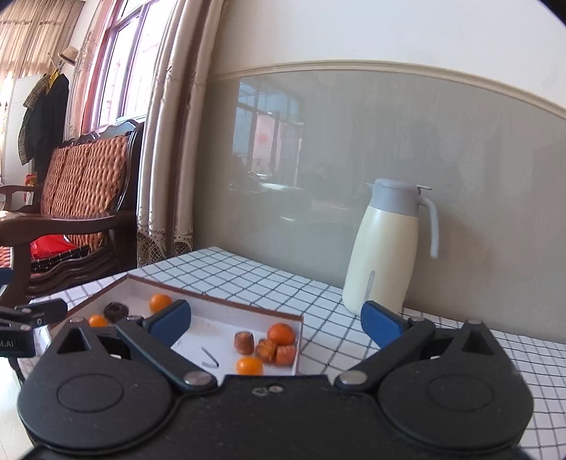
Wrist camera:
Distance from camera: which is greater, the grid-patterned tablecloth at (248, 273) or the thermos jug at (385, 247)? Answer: the grid-patterned tablecloth
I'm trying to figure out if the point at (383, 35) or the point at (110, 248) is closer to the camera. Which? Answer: the point at (383, 35)
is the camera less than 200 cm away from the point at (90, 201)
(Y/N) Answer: Y
